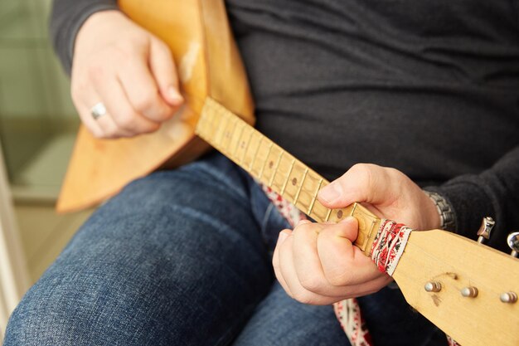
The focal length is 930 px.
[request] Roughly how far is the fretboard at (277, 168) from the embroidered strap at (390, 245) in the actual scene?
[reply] 16.8 cm.
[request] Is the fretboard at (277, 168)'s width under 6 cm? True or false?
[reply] True.
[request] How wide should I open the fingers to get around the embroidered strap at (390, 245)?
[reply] 2.4 cm.
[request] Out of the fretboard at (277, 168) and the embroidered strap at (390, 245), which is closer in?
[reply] The embroidered strap.
